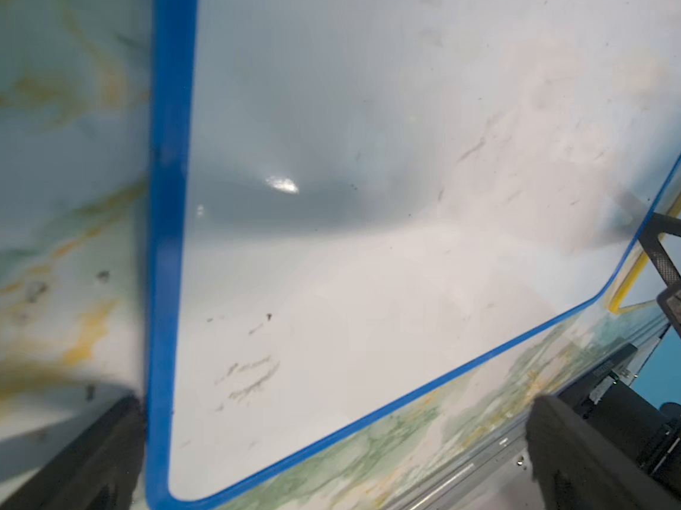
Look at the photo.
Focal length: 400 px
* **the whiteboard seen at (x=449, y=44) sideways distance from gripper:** 3.2 centimetres right
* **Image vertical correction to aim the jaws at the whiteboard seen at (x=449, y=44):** Up
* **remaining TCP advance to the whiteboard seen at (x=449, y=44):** 4.3 centimetres
